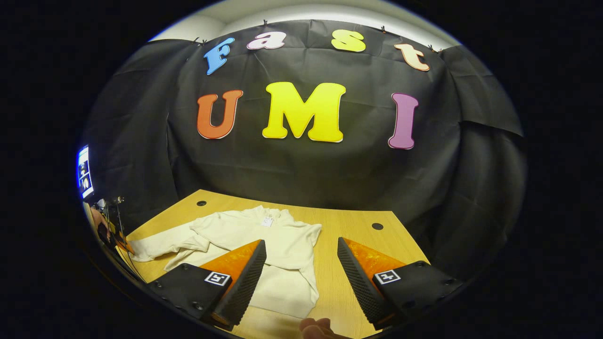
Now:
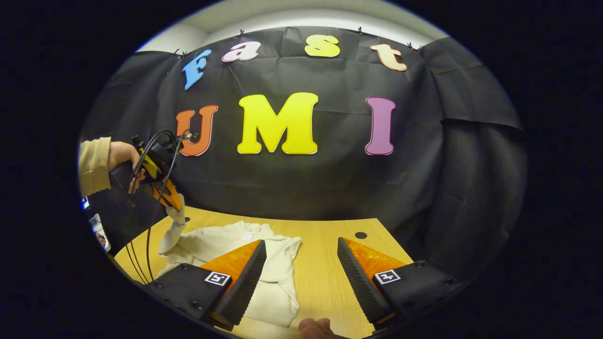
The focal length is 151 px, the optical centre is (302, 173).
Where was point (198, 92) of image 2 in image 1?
[222, 78]
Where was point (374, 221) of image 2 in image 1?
[390, 214]
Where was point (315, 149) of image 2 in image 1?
[341, 138]
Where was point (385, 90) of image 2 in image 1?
[409, 87]
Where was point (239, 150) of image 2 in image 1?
[264, 135]
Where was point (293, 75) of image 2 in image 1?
[320, 66]
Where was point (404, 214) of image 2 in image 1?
[418, 209]
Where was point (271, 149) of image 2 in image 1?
[297, 135]
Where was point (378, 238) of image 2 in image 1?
[393, 230]
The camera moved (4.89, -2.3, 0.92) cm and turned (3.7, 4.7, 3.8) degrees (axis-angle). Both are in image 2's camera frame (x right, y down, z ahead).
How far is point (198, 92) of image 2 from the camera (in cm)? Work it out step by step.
Same point in image 1: (222, 78)
Lens distortion: too large to triangulate
Depth by eye ~ 56.6 cm
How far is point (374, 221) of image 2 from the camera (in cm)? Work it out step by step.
Same point in image 1: (390, 214)
Lens distortion: too large to triangulate
Depth by eye ~ 67.1 cm
